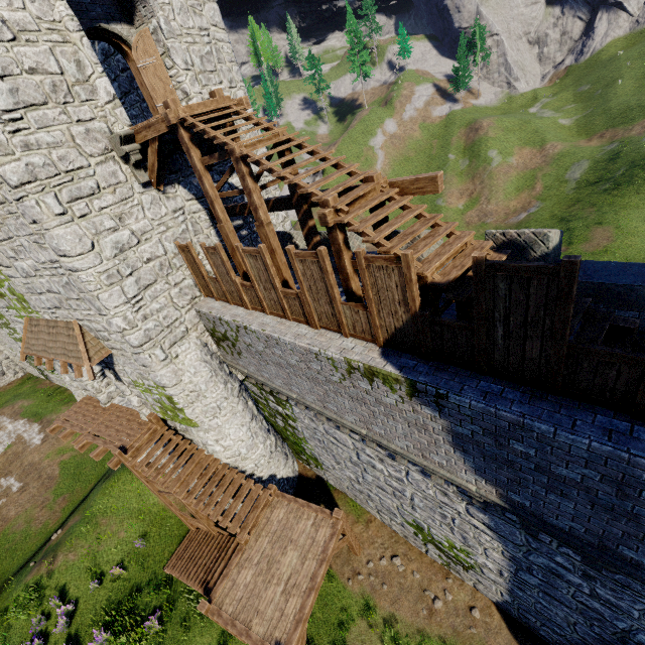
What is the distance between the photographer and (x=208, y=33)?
38.9 ft

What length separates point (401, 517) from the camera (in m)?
11.5

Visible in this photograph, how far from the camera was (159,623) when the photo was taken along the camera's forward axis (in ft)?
42.6

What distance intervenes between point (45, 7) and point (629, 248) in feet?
148

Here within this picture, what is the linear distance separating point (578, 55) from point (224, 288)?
3314 inches

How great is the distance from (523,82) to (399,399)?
82.6m

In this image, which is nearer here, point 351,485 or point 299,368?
point 299,368

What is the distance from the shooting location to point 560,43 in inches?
2436

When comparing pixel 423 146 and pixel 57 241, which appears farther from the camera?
pixel 423 146

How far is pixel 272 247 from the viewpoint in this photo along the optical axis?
28.7ft

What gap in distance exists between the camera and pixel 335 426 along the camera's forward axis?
35.2 ft

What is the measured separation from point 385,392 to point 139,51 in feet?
43.7

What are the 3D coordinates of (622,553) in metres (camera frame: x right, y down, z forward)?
(4.52, 3.49, 4.87)

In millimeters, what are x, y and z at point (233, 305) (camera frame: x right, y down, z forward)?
(-2973, -554, 10750)

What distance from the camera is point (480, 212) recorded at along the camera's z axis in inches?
1925

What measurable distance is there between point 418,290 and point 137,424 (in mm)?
13301

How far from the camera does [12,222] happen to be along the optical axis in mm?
8750

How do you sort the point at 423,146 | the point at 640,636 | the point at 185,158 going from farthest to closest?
the point at 423,146, the point at 185,158, the point at 640,636

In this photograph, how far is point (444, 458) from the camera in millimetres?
6543

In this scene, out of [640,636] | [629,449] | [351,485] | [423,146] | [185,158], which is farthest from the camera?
[423,146]

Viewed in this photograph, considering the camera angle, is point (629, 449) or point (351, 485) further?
point (351, 485)

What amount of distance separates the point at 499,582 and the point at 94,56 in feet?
60.3

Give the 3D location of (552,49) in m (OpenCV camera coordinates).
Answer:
(44.72, -52.94, 62.62)
